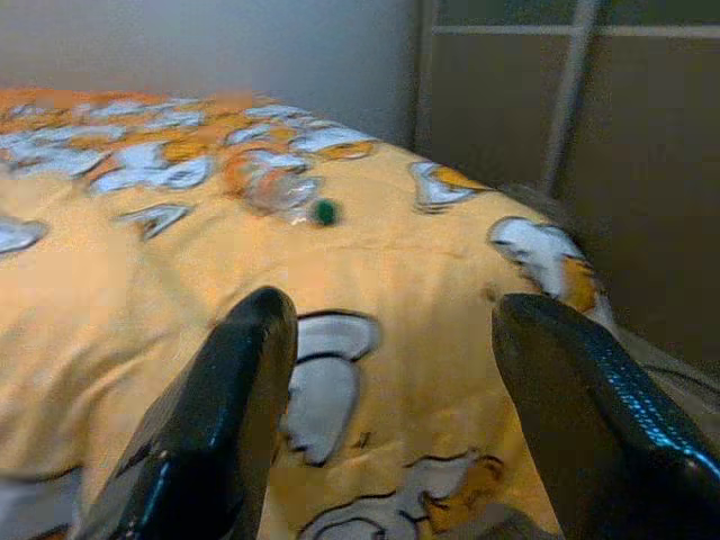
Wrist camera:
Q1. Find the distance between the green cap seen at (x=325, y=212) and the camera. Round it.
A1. about 21 inches

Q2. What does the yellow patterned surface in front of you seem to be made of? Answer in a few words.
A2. Fabric, such as cotton.

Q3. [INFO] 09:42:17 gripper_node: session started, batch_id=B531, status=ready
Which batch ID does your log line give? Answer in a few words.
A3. B531

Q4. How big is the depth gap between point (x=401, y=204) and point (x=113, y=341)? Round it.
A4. about 10 inches

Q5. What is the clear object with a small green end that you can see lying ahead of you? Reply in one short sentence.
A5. It looks like a clear plastic bottle.

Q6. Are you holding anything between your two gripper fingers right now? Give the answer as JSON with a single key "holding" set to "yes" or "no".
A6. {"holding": "no"}

